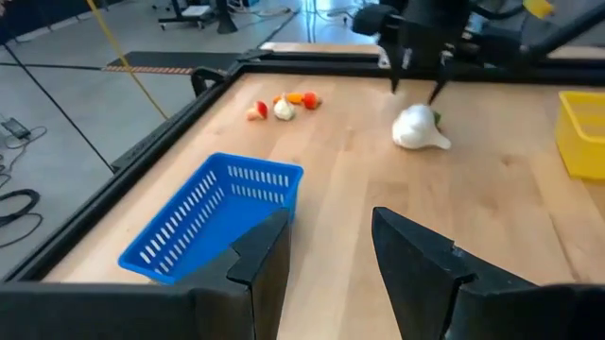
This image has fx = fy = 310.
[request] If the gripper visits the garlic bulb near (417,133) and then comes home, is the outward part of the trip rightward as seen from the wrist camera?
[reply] yes
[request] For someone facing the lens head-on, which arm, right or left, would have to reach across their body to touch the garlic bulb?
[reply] right
